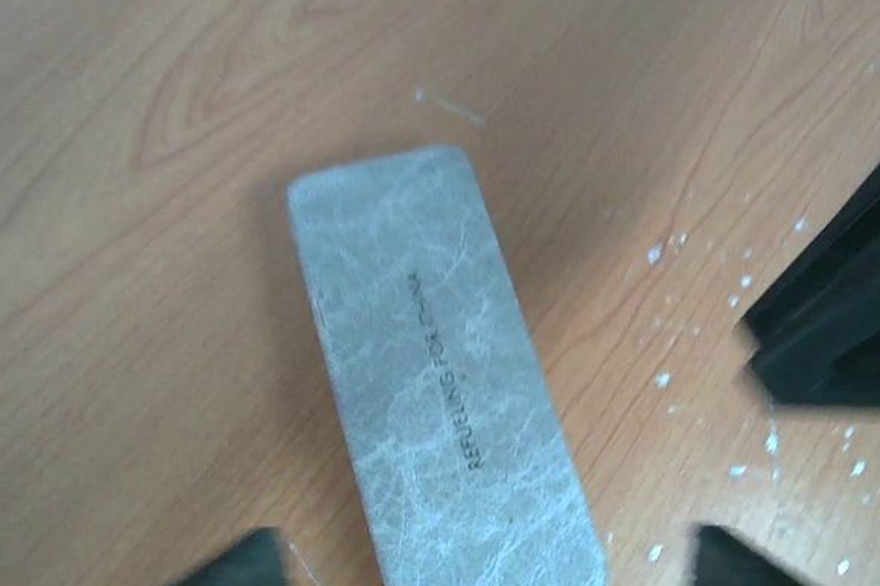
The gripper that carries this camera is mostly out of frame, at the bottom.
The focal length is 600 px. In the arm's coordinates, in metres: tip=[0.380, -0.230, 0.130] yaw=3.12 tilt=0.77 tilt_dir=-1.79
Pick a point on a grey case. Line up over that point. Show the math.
Grey case: pixel (489, 550)
Spot straight below the gripper: (433, 556)
Offset right in the image ≈ 0.016 m
Offset up in the image ≈ 0.001 m
Image right, in the arm's axes = (cos(yaw), sin(yaw)) = (cos(3.12), sin(3.12)) = (-1.000, 0.022)
Image up, in the arm's axes = (-sin(yaw), cos(yaw)) = (-0.022, -1.000)
Move = offset right × image right + offset up × image up = 0.016 × (-1.000, 0.022) + 0.001 × (-0.022, -1.000) = (-0.016, -0.001) m
Target = tip + move = (0.380, -0.230) + (-0.016, -0.001) = (0.364, -0.231) m
Distance to move = √((-0.016)² + (-0.001)²) = 0.016 m
Lined up before the move (within 0.02 m)? 0.016 < 0.02, so yes
